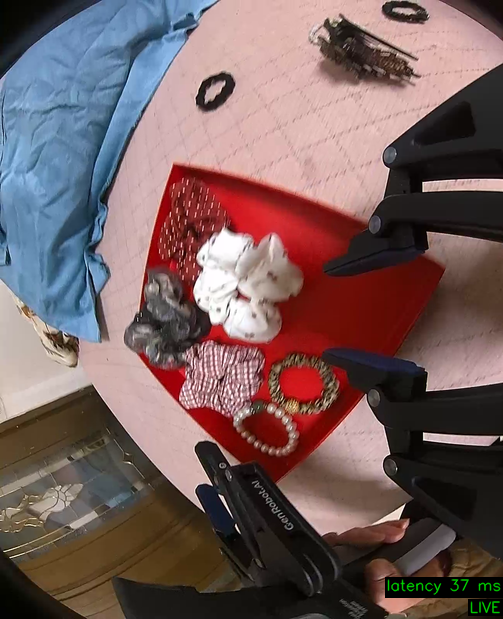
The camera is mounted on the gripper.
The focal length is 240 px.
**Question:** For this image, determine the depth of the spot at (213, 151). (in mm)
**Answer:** 196

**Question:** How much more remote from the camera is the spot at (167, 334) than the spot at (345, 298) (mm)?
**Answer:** 50

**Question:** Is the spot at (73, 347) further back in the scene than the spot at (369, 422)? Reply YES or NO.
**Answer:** YES

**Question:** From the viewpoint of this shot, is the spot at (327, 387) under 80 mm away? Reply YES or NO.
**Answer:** NO

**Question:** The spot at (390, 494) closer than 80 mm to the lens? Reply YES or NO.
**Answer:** NO

